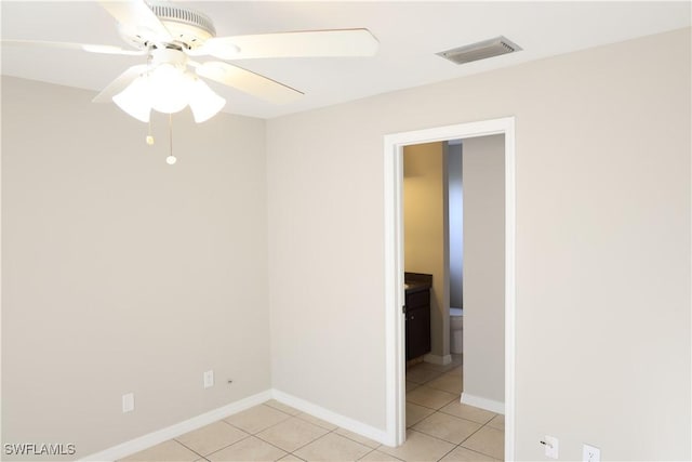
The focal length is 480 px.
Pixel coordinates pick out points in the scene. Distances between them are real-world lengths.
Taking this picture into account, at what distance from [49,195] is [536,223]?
2.85m

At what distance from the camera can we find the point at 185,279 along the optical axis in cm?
362

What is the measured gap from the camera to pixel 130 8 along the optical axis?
1249 millimetres

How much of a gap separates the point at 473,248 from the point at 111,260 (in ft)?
8.85

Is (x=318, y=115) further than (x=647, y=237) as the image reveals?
Yes

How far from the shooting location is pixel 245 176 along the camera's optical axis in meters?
3.99

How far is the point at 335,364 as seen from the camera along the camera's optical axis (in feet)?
12.2

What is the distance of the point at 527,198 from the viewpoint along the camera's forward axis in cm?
264

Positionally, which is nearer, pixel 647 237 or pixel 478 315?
pixel 647 237

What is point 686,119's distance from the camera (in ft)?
6.99

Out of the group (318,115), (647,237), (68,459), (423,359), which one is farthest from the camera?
(423,359)

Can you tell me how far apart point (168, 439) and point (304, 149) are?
2.37 metres

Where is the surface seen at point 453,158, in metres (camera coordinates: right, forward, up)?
(1.39, 6.24, 0.93)

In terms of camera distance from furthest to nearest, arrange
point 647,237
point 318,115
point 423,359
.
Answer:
point 423,359 > point 318,115 > point 647,237

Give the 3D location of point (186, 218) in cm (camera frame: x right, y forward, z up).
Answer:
(-119, 361, 10)

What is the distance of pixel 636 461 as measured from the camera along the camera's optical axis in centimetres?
234

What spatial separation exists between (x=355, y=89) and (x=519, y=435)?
90.5 inches

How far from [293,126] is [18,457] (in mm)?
2841

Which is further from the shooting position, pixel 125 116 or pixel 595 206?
pixel 125 116

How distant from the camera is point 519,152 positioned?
2664mm

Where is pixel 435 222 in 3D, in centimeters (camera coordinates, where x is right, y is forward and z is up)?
(91, 495, 9)

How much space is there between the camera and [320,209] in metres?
3.74

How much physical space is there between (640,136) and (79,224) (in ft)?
10.4
